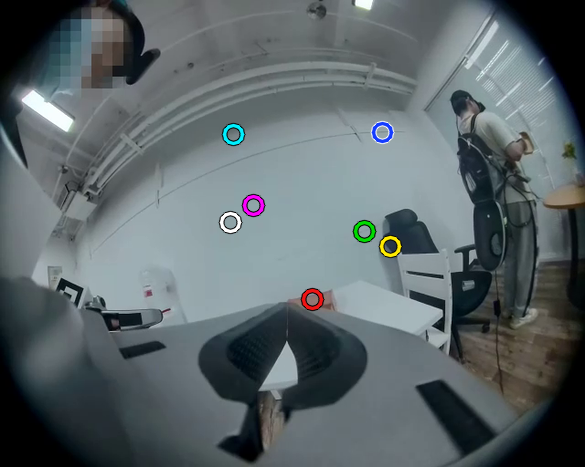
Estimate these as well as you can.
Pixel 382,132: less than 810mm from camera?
Nope
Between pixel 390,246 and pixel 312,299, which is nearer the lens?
Pixel 312,299
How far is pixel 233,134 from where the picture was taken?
1371mm
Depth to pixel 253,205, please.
1206mm
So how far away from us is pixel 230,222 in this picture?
1188mm
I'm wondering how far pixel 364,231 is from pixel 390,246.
258mm
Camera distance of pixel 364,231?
1143mm
